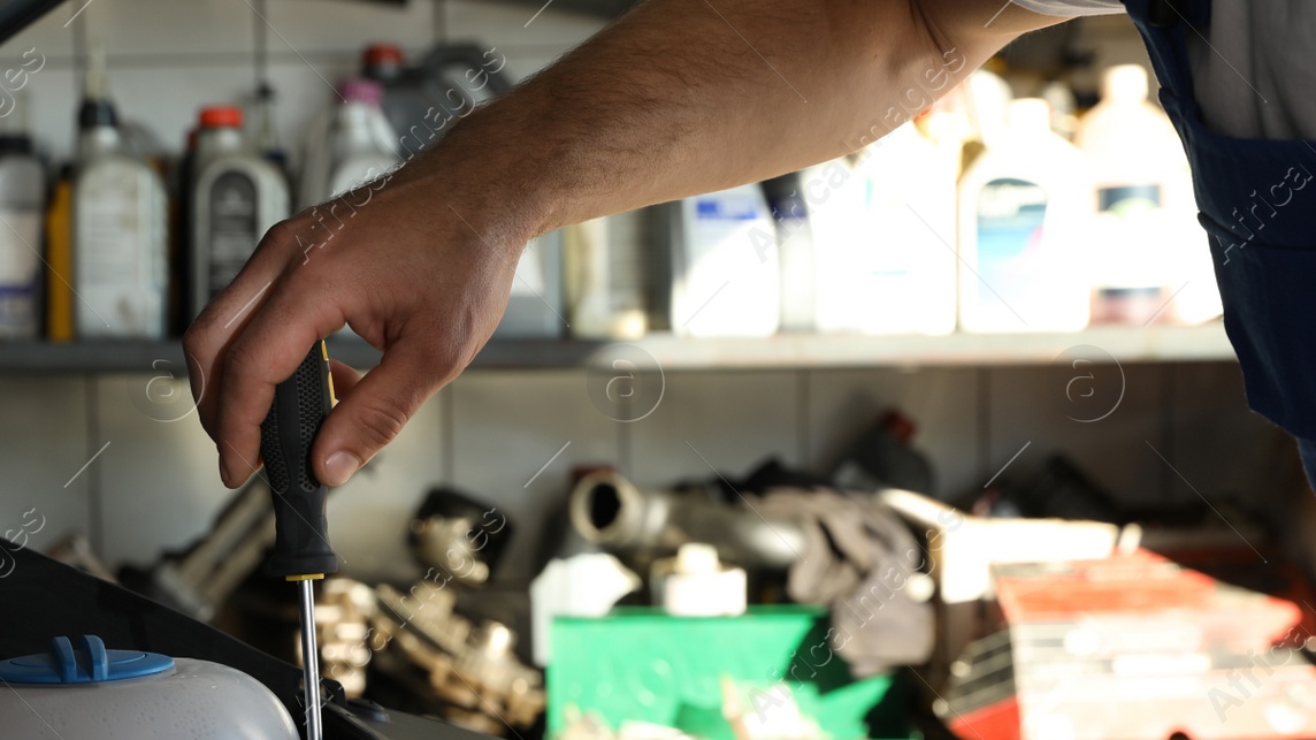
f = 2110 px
(1) How big is the white plastic bottle @ (1138,203) along its longest side (metres)? Digits only.
Solution: 0.21
(2) Could you estimate how far the screwdriver is from the camera (metres)? Digits only.
Solution: 0.93
(3) How distant is the yellow bottle @ (60,260) from the blue reservoir cap @ (76,665) (metres)? Digits only.
Solution: 1.02
